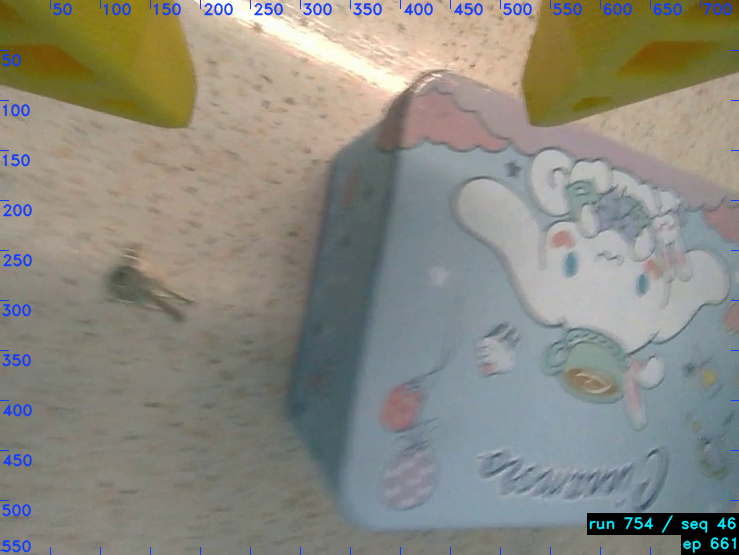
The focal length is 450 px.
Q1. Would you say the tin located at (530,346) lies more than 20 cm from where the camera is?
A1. no

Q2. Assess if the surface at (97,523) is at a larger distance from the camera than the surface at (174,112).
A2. yes

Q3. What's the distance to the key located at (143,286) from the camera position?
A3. ~16.6 cm

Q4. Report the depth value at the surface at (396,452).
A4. ~12.0 cm

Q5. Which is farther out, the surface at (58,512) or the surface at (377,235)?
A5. the surface at (58,512)

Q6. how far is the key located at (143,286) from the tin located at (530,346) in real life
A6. ~13.6 cm

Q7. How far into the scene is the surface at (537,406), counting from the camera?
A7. ~13.9 cm

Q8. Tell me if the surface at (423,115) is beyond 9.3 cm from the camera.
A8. yes

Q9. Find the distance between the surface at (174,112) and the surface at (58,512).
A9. ~15.2 cm

